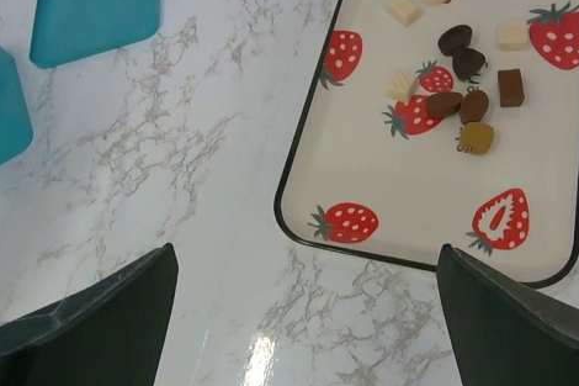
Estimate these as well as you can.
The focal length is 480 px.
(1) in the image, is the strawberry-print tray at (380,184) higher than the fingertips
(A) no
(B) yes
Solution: B
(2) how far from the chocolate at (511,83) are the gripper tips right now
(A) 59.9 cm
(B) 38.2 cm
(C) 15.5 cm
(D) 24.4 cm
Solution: B
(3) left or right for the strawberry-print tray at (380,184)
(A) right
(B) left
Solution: A
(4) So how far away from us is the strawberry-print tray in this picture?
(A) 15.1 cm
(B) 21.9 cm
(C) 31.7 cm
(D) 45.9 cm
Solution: D
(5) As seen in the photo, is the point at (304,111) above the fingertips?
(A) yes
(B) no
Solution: A
